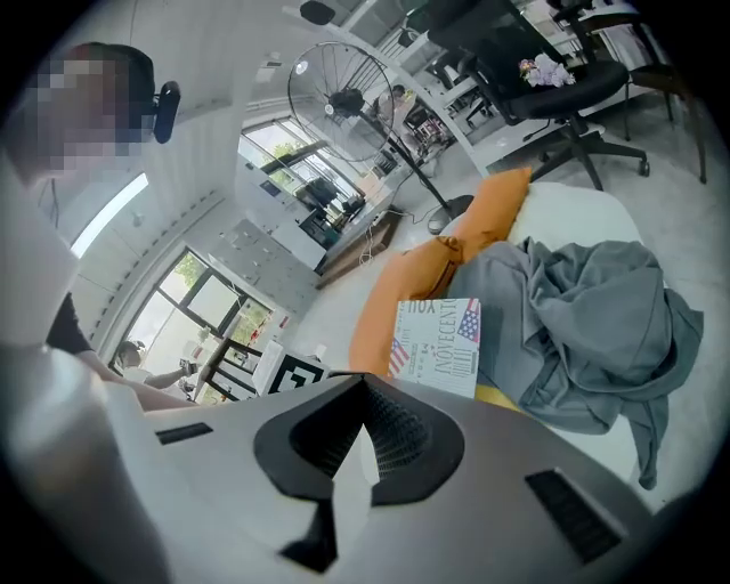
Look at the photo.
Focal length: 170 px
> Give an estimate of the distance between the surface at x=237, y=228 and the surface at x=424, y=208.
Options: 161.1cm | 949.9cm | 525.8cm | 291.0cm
291.0cm
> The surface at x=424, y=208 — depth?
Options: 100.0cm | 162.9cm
162.9cm
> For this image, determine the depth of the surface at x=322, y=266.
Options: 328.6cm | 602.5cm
328.6cm
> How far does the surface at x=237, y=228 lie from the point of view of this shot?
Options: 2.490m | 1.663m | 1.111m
2.490m
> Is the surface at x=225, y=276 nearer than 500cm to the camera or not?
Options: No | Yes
Yes
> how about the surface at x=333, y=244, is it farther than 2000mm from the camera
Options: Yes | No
Yes
